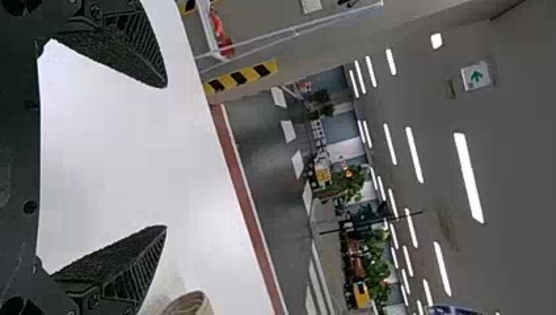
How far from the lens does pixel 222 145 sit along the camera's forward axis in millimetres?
2850

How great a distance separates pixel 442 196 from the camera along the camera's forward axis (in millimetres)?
5400

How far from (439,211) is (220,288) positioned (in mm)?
6139

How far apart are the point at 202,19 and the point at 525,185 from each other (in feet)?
10.99

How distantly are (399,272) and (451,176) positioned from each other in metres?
5.21

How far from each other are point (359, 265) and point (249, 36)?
8.63m

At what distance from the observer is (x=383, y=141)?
847.9 cm

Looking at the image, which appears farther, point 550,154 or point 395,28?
point 550,154

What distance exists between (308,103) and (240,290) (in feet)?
31.60

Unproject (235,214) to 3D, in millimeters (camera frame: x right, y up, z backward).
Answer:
(-97, -132, -643)

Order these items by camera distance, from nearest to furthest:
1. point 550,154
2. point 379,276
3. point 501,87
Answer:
1. point 550,154
2. point 501,87
3. point 379,276

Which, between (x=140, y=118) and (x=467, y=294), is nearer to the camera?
(x=140, y=118)

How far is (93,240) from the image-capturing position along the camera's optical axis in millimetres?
282

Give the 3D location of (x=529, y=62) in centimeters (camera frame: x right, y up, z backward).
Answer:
(204.7, 76.8, -229.3)

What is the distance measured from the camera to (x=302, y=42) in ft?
6.82

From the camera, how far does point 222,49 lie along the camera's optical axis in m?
1.81

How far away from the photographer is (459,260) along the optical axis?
5.39 m

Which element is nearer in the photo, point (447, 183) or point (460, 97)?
point (460, 97)

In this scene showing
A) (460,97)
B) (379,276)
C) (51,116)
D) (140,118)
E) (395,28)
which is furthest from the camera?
(379,276)

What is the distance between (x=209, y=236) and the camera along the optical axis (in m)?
0.51

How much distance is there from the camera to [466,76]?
2721mm

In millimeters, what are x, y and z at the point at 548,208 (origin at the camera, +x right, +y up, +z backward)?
(2487, -474, -2585)

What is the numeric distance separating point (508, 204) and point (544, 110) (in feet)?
4.58
